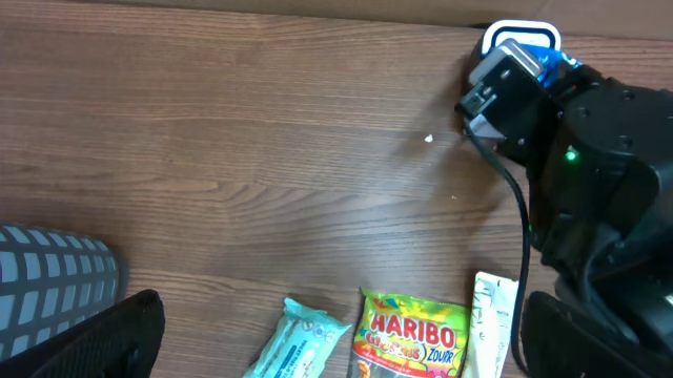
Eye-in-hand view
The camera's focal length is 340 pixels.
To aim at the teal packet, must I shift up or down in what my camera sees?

down

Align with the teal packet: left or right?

left

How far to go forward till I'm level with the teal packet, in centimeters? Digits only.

21.1

